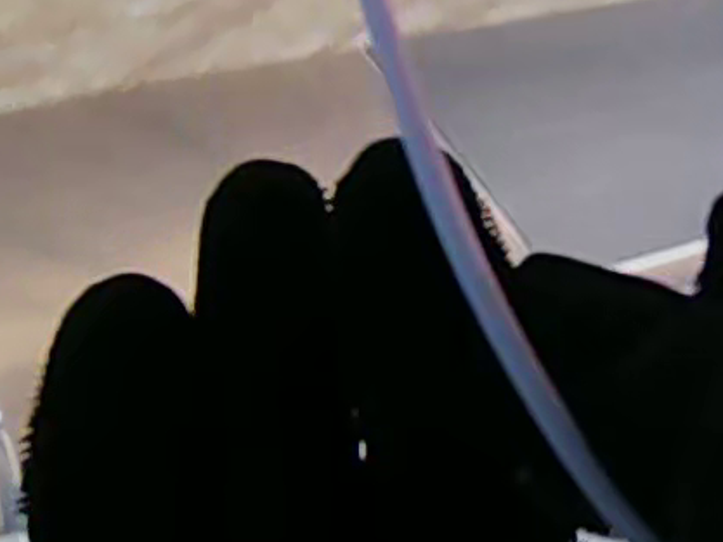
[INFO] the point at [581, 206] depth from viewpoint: 437 millimetres
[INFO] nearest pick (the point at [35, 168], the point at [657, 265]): The point at [35, 168]
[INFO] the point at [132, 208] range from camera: 390 millimetres
